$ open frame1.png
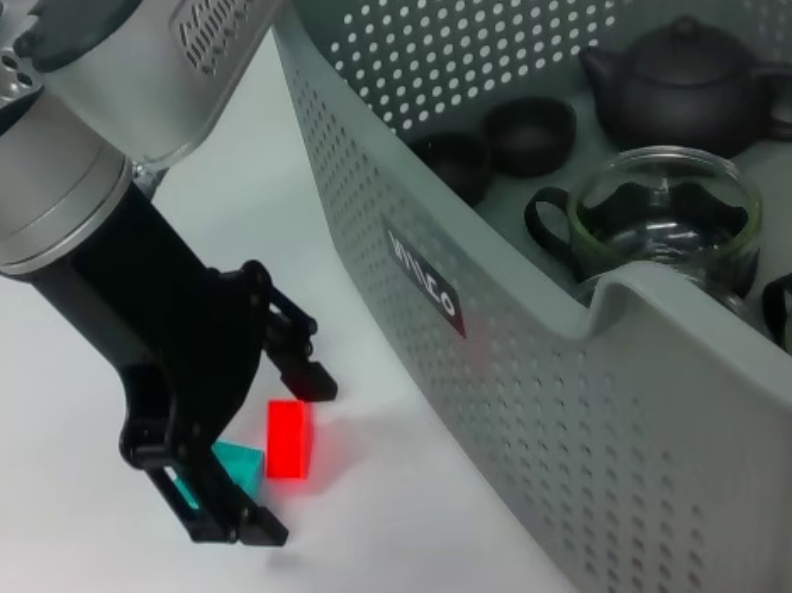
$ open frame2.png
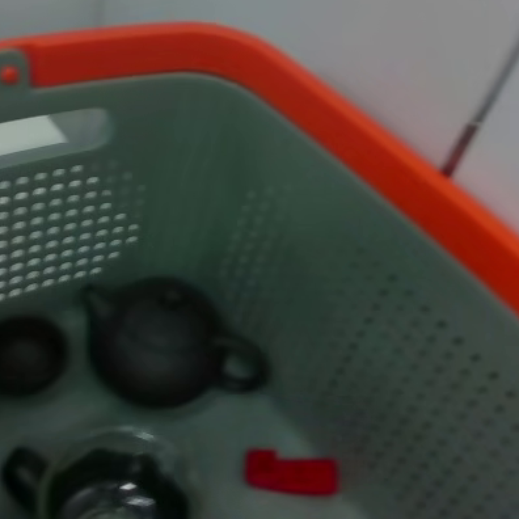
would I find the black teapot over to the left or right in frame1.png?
right
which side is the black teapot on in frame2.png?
left
